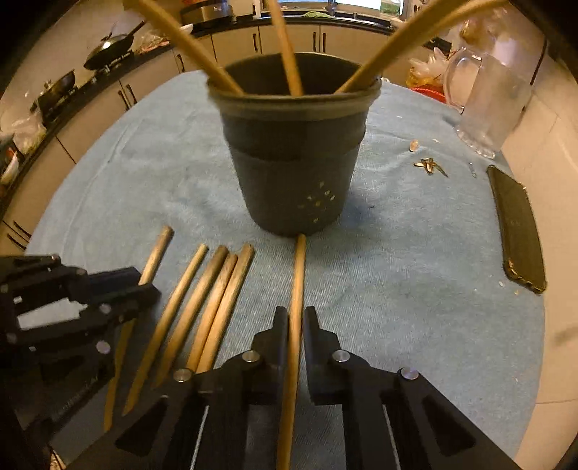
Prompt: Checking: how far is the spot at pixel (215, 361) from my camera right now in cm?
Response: 11

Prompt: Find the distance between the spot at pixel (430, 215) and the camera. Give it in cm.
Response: 15

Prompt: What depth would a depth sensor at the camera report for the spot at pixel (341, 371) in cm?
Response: 7

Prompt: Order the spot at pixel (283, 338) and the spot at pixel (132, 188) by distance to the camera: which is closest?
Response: spot at pixel (283, 338)

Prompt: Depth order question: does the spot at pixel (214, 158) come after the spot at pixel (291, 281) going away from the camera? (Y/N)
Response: Y

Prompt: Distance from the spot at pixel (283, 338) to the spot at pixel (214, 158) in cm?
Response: 17

